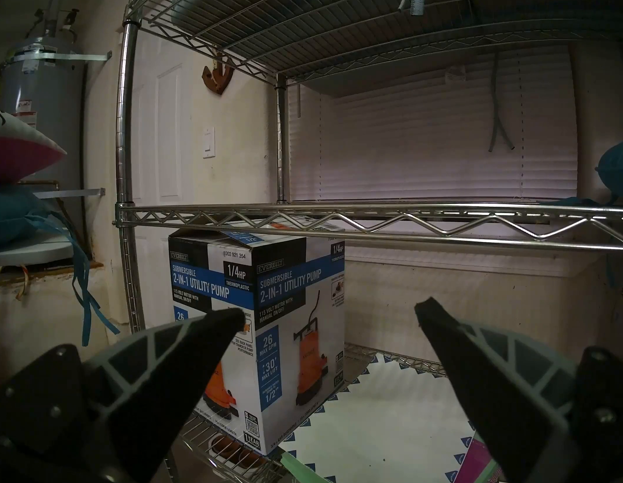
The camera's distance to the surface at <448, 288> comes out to twenty-seven inches.
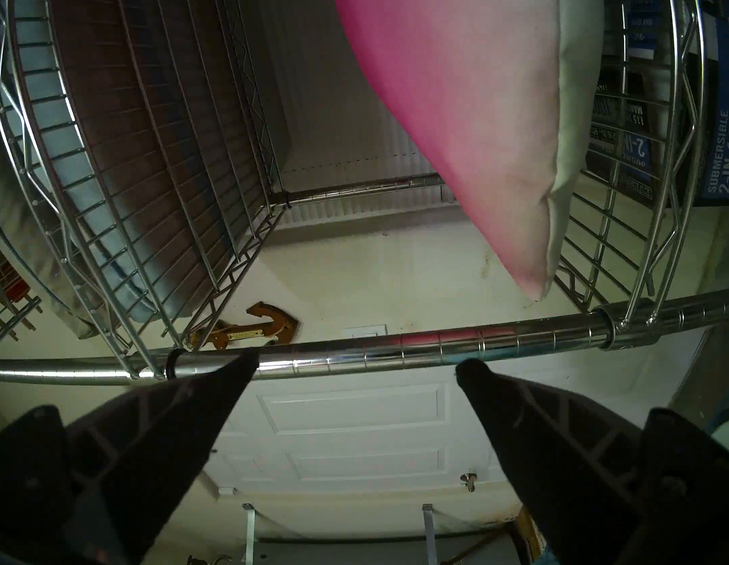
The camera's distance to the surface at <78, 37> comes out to seven inches.
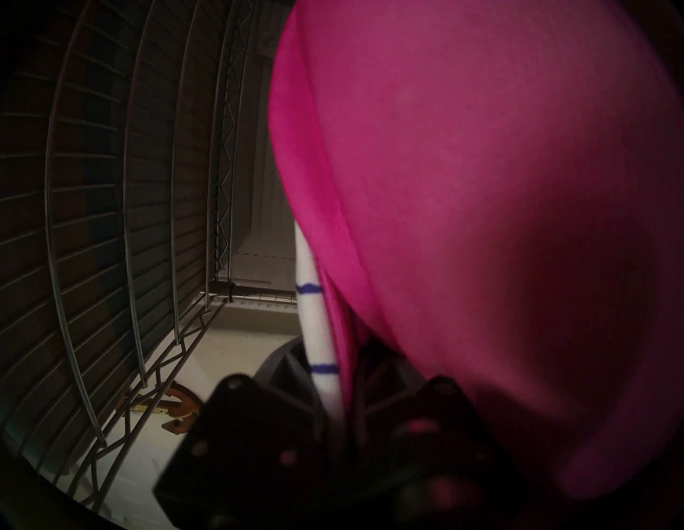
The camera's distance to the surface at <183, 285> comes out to twelve inches.
